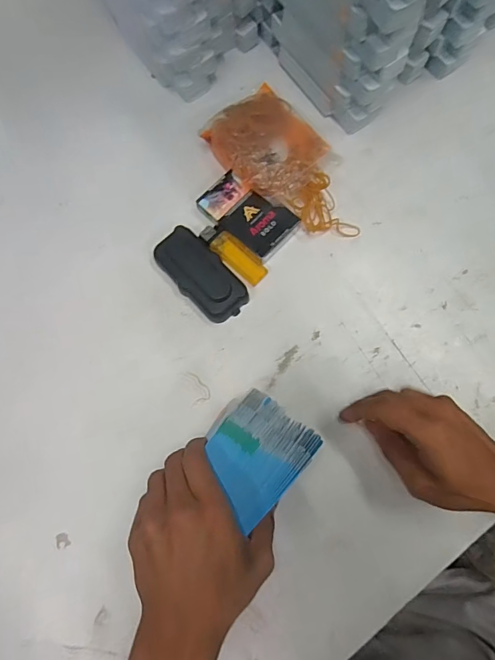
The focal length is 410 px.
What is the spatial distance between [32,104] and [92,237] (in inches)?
7.64

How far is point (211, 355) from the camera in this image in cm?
41.9

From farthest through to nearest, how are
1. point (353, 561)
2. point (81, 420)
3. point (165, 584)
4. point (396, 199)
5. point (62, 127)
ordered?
point (62, 127)
point (396, 199)
point (81, 420)
point (353, 561)
point (165, 584)

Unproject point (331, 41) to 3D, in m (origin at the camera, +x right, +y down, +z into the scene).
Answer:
(0.080, -0.275, 0.393)

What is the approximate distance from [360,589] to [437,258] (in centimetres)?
33.0

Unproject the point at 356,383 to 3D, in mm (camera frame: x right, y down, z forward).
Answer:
(108, 53, 407)

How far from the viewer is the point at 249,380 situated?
0.411 metres

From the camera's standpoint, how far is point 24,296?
43.6 centimetres

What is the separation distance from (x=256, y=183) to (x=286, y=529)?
0.342 m

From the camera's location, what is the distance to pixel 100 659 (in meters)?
0.358

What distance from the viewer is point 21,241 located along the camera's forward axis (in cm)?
45.5

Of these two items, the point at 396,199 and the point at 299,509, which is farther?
the point at 396,199

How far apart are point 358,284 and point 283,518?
0.242m

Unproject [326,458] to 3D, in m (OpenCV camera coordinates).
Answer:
(0.074, 0.121, 0.390)

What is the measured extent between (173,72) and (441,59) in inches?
11.79

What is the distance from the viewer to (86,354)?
0.423m

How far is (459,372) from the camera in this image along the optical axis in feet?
1.330

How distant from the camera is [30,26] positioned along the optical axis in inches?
20.11

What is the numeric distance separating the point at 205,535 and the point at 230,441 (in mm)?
75

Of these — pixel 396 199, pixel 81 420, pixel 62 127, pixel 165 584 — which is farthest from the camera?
pixel 62 127

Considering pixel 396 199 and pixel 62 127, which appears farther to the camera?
pixel 62 127

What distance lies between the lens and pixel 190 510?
293 millimetres
